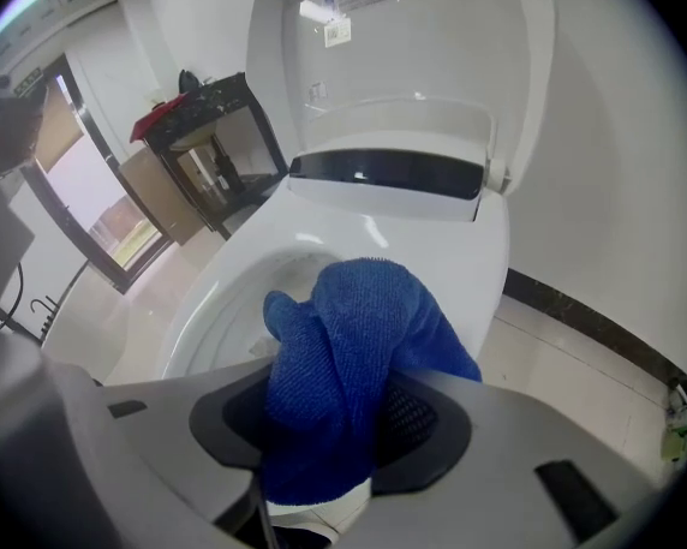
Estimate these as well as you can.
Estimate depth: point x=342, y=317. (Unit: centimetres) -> 8.5 cm
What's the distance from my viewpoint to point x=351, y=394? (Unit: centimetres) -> 7.2 cm
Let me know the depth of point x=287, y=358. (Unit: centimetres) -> 7.7 cm
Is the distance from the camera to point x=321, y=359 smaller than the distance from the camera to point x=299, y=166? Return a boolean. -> true
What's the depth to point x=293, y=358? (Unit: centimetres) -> 7.7 cm
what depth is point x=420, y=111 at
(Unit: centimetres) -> 16.6 cm
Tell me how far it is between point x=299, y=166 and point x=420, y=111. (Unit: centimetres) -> 21.1 cm
